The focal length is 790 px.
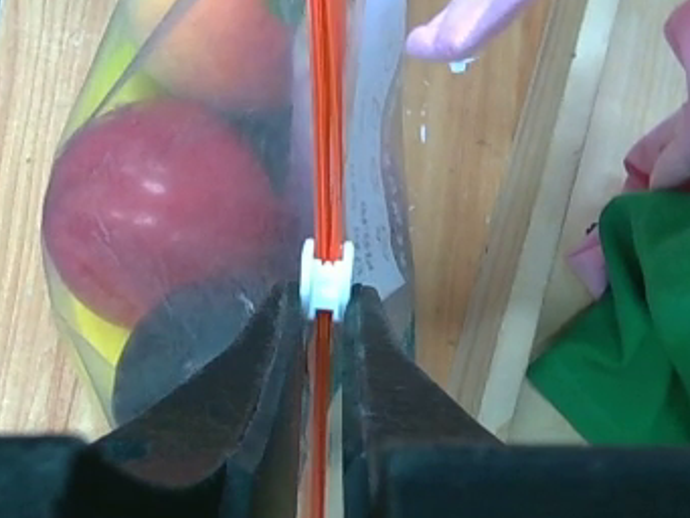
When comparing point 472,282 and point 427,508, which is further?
point 472,282

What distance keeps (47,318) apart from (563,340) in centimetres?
24.1

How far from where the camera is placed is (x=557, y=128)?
0.352 meters

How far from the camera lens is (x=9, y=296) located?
36.0 cm

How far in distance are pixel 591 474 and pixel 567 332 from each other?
369mm

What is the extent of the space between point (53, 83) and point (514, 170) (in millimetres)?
226

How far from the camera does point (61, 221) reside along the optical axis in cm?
24.8

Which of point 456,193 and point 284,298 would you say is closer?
point 284,298

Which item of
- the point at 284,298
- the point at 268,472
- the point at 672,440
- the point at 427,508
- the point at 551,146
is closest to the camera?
the point at 427,508

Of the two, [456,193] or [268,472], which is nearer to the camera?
[268,472]

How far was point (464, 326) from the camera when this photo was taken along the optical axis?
394 millimetres

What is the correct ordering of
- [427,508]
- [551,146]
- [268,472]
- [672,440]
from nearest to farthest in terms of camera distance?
[427,508]
[268,472]
[551,146]
[672,440]

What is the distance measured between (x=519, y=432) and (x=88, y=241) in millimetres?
237

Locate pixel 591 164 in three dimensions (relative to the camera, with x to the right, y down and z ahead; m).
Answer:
(0.129, -0.049, 0.405)

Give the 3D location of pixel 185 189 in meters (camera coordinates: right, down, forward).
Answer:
(-0.048, -0.021, 0.237)

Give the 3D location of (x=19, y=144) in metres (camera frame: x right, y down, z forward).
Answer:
(-0.151, -0.053, 0.363)

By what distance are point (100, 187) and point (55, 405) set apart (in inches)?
6.23

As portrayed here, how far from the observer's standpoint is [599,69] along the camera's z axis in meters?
0.358

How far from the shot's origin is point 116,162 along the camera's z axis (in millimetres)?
241

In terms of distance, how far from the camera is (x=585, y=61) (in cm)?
35.7

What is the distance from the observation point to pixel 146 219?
237 mm

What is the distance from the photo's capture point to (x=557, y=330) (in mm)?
397

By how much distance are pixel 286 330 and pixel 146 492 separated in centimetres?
7.7
